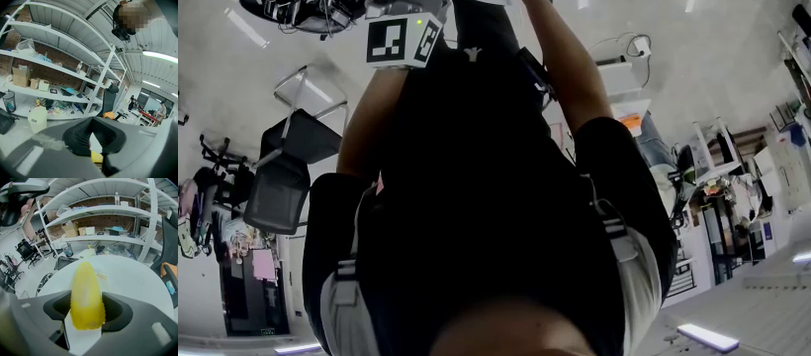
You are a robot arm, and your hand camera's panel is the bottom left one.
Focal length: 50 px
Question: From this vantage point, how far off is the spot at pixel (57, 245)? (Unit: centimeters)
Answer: 185.6 cm.

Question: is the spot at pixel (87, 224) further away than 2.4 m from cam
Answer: No.

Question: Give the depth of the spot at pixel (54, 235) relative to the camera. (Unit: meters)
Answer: 1.595 m.

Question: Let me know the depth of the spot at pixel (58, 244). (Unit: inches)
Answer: 70.8 in.

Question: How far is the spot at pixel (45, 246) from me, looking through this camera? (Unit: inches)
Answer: 85.0 in.

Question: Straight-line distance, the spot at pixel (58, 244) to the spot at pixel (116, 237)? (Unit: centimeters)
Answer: 202.3 cm.

